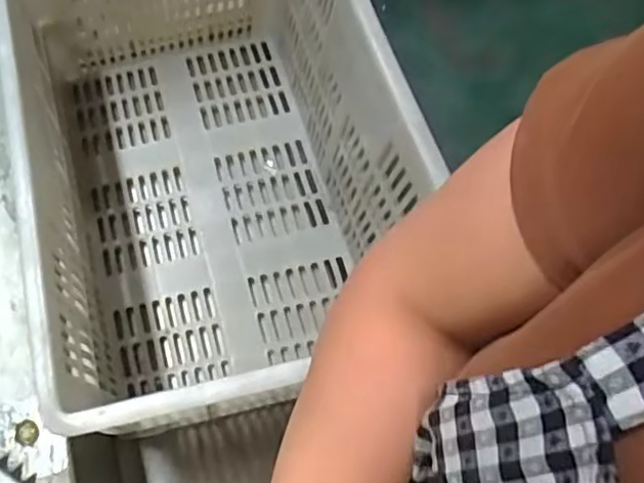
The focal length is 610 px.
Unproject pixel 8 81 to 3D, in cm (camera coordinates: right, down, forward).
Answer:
(-24.5, -12.6, 42.9)

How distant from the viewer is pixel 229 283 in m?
0.659

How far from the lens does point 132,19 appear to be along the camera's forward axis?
670mm

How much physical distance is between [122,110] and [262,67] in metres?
0.183

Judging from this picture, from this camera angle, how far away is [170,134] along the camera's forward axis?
0.701 m

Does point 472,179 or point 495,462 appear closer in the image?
point 495,462

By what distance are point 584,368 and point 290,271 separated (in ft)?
1.479

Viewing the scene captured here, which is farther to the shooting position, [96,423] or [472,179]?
[96,423]

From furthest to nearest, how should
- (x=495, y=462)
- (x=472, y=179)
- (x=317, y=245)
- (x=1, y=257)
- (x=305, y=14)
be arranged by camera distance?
1. (x=317, y=245)
2. (x=305, y=14)
3. (x=1, y=257)
4. (x=472, y=179)
5. (x=495, y=462)

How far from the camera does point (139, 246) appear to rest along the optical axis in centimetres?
65.5

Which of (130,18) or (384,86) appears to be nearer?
(384,86)

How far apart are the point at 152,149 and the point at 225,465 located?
353 millimetres

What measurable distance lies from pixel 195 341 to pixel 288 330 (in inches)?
3.92

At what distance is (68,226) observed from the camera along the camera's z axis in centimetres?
49.8

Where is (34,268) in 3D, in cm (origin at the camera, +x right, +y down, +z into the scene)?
(-19.7, 1.9, 38.6)

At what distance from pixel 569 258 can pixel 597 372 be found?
4.6cm

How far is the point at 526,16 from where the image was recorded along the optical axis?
5.167 feet

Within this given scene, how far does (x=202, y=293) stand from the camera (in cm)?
65.2

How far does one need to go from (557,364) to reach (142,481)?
487 millimetres

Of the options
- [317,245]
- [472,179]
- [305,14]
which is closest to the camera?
[472,179]

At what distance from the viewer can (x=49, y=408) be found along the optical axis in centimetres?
36.4

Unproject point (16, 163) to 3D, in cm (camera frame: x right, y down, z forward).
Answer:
(-22.6, -5.8, 41.0)

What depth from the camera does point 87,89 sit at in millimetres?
706
